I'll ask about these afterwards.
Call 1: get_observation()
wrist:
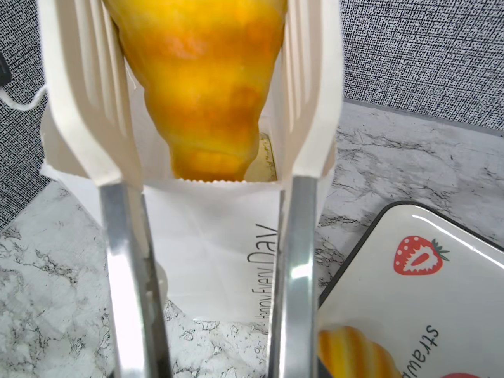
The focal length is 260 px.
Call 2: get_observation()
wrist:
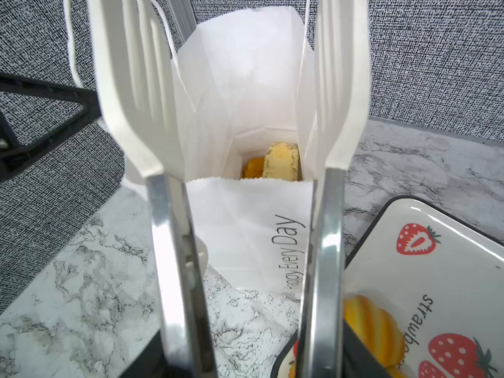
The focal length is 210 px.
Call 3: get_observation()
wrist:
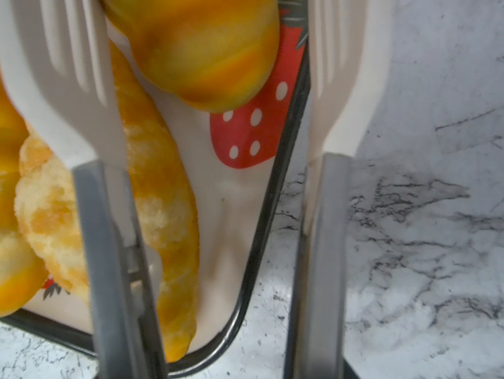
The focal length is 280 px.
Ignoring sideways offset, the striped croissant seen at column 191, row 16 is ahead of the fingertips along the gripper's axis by 1.5 inches.
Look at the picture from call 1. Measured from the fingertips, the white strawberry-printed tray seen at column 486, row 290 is 14.2 inches away.
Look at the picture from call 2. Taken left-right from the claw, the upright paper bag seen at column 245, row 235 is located 0.3 inches to the left.
